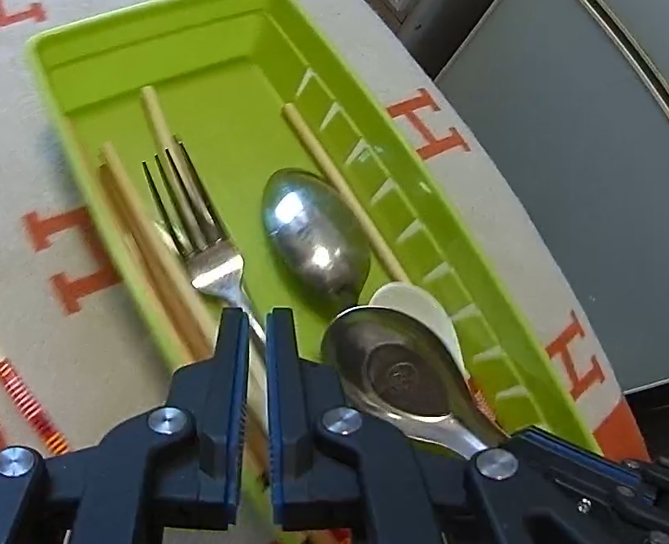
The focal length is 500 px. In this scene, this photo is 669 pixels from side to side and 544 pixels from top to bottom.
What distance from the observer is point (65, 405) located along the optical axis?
0.156m

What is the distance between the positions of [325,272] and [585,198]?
50.1cm

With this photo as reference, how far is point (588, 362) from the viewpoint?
0.818ft

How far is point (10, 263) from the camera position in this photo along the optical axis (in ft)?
0.533

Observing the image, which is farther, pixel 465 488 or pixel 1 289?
pixel 1 289

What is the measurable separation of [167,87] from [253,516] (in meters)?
0.187

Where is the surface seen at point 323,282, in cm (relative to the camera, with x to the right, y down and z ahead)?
(-0.4, 0.4, 19.3)

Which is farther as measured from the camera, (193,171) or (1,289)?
(193,171)

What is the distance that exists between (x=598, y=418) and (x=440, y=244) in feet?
0.483

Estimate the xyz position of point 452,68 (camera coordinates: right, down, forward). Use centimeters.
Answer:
(17.4, -28.1, 65.7)

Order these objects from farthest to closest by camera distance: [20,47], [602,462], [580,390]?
1. [580,390]
2. [20,47]
3. [602,462]

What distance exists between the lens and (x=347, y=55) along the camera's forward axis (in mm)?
258

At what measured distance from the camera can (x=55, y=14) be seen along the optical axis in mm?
201

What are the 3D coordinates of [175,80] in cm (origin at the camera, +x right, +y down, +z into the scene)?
(-7.3, -8.8, 21.0)

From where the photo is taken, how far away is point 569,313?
0.255 metres

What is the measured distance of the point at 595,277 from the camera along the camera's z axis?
60.2 centimetres

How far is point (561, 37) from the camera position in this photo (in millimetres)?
501

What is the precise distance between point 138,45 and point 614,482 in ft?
0.783

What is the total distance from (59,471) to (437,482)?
62 millimetres

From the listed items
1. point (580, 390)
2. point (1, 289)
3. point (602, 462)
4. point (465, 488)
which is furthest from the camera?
point (580, 390)

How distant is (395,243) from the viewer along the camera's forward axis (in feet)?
0.701

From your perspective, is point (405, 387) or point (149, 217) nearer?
point (405, 387)

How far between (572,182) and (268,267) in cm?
50.9
